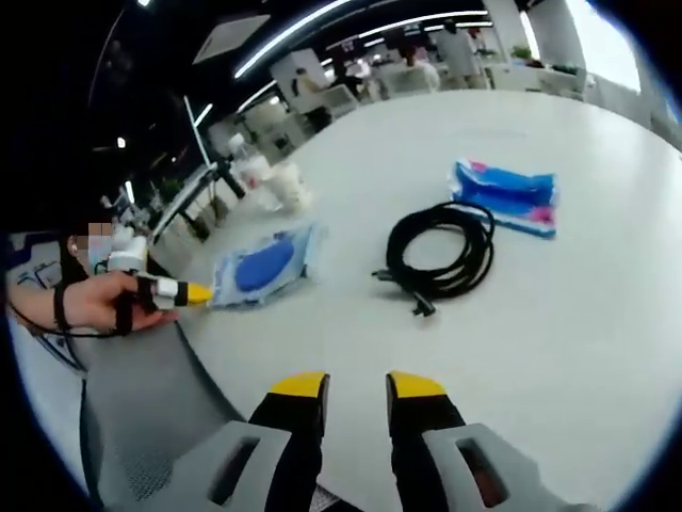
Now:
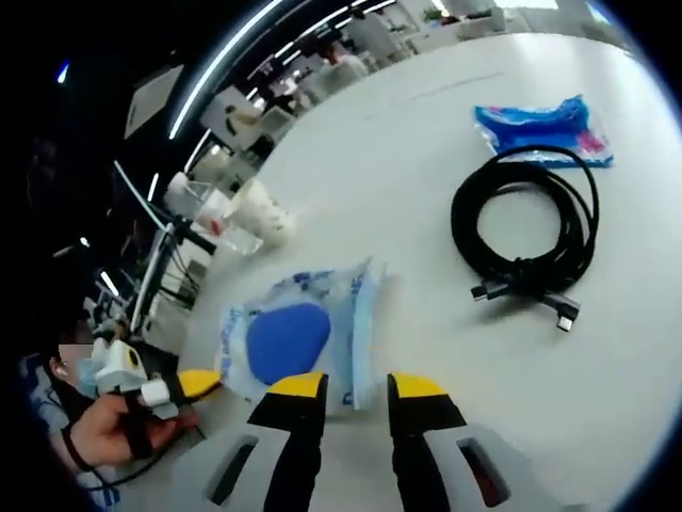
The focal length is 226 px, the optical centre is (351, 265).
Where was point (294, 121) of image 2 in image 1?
[356, 104]
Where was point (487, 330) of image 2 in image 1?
[376, 302]
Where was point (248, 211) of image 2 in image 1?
[279, 182]
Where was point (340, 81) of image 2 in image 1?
[409, 85]
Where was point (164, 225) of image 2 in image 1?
[210, 162]
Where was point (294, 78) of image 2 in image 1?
[372, 61]
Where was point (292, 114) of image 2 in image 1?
[356, 97]
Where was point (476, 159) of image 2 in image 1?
[437, 200]
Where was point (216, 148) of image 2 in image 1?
[276, 100]
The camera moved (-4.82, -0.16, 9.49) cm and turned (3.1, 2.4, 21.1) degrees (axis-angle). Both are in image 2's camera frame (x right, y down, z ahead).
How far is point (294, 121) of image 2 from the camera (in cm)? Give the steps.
Match in image 1: (356, 104)
Lens distortion: too large to triangulate
Depth ≈ 228.1 cm
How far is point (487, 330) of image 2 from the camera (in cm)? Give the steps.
Match in image 1: (376, 302)
Lens distortion: too large to triangulate
Depth ≈ 10.5 cm
